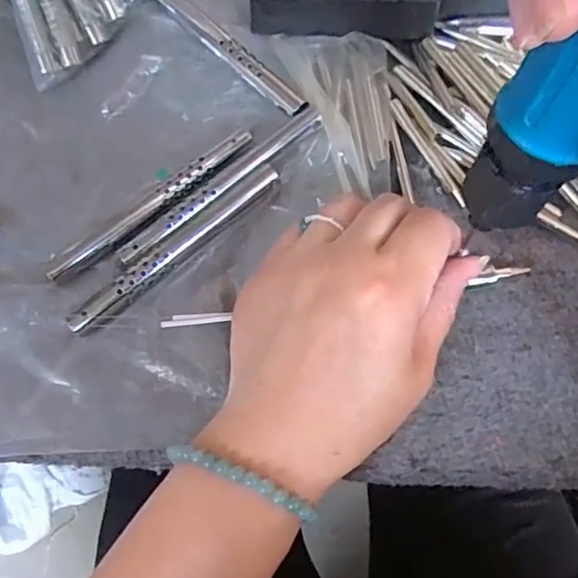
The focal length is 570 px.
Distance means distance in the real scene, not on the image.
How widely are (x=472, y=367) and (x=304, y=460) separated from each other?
0.091 m

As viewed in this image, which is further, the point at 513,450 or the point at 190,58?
the point at 190,58

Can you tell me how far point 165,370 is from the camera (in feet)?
0.782

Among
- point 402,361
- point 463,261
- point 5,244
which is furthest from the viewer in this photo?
point 5,244

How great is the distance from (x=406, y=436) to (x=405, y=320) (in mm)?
68

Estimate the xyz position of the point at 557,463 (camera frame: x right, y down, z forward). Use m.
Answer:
(0.110, 0.072, 0.234)

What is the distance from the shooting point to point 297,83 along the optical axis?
26.7 centimetres

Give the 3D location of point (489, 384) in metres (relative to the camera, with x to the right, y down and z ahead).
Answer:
(0.085, 0.040, 0.240)

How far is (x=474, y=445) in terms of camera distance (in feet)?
0.768

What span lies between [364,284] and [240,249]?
0.083 m

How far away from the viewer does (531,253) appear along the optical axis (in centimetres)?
25.6

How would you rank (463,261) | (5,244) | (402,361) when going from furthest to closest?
(5,244)
(463,261)
(402,361)

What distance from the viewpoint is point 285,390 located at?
0.652ft

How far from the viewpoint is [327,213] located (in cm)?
22.2

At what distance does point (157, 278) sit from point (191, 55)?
0.386ft

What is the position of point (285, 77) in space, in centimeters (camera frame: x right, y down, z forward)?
(-0.1, -10.0, 26.9)

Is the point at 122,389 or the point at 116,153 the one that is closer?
the point at 122,389

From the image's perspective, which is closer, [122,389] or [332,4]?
[122,389]

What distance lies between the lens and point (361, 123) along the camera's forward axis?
27.0 centimetres

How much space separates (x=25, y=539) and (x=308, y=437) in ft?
2.327

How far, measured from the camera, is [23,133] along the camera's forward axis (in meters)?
0.269

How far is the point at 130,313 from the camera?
239 mm

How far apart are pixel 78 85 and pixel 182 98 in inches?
2.01
